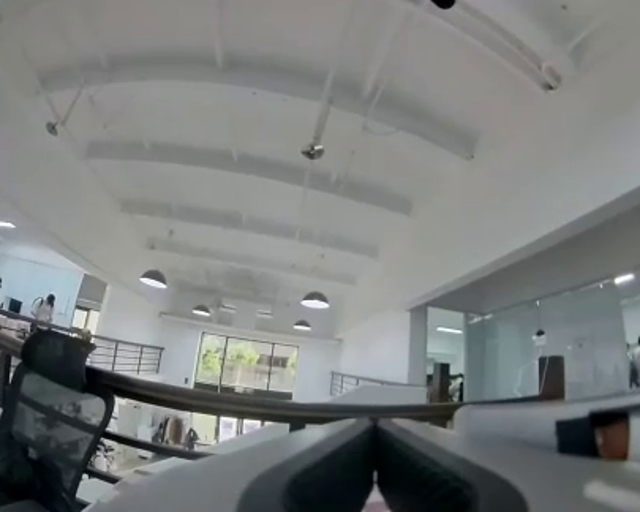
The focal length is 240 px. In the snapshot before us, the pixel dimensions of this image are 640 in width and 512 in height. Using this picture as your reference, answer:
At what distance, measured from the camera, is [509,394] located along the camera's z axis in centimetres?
273.6

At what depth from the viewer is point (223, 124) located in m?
2.910

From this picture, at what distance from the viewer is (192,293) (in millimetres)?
5848

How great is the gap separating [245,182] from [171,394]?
11.423 ft

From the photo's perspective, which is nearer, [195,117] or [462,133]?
[462,133]

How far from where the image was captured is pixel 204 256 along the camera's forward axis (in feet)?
16.783

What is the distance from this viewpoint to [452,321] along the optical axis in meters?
4.108

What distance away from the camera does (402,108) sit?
231.1cm

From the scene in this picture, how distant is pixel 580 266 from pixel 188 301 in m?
7.563

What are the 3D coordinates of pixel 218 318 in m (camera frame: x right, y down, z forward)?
(-2.505, 1.445, 5.630)

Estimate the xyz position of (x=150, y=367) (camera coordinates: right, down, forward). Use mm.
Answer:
(-4187, 2451, 4919)

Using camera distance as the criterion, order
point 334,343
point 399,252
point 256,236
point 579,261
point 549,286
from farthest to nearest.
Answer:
point 334,343
point 256,236
point 399,252
point 549,286
point 579,261

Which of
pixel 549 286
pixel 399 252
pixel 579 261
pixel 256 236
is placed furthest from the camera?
pixel 256 236

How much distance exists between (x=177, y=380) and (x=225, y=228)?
3.770 metres

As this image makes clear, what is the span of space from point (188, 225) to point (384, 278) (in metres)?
3.881

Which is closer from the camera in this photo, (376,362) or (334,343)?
(376,362)

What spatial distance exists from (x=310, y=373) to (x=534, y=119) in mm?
5763

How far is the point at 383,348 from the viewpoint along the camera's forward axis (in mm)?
4085

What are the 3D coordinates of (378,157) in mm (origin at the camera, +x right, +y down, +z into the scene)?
(702, -1275, 2947)

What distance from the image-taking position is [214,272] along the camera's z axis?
570.6 cm

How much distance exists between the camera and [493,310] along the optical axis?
365.7 cm

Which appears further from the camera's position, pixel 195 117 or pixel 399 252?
pixel 399 252

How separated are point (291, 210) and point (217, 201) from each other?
1.314 m
